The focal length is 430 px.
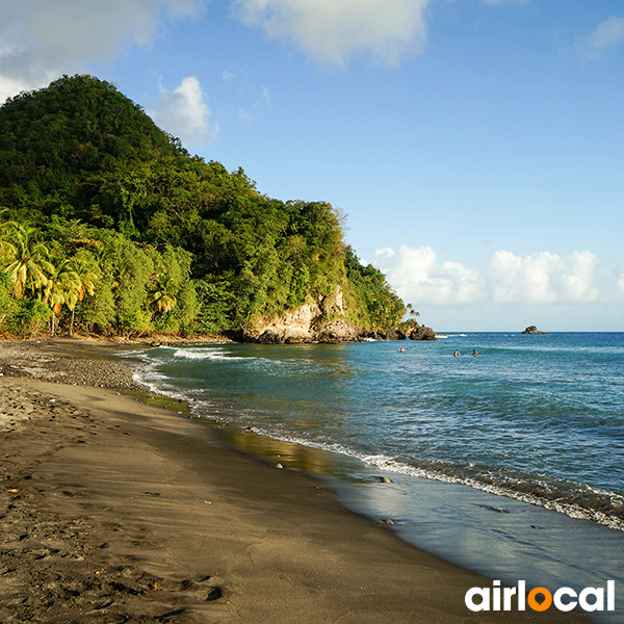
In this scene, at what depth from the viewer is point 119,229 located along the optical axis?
233ft

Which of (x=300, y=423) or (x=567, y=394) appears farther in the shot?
(x=567, y=394)

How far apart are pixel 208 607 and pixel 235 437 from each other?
23.9 ft

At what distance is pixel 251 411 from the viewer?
13719 mm

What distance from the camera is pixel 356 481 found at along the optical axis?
7.07m

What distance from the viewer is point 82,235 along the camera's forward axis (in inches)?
2098

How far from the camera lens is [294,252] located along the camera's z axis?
253ft

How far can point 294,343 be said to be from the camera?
242 feet

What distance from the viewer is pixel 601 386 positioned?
68.2ft

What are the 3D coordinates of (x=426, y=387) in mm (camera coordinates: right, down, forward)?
(5185, 3402, 19375)

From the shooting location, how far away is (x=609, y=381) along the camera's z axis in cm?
2328

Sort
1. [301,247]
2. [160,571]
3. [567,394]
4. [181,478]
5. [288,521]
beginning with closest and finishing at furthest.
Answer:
[160,571]
[288,521]
[181,478]
[567,394]
[301,247]

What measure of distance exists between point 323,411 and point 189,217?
6573 cm

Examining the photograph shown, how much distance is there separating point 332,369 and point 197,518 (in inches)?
900

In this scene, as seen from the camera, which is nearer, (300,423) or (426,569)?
(426,569)

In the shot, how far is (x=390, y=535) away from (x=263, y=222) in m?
74.2

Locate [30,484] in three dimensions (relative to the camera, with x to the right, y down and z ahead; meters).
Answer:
(-3.23, 1.98, 4.93)

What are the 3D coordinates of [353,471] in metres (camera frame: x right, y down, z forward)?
(0.74, 2.86, 7.70)

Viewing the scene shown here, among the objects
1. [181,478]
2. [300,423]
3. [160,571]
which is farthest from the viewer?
[300,423]

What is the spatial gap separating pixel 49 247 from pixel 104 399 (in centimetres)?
4409

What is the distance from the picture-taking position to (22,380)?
14922mm

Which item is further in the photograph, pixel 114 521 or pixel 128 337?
pixel 128 337

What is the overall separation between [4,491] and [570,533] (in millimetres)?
6537
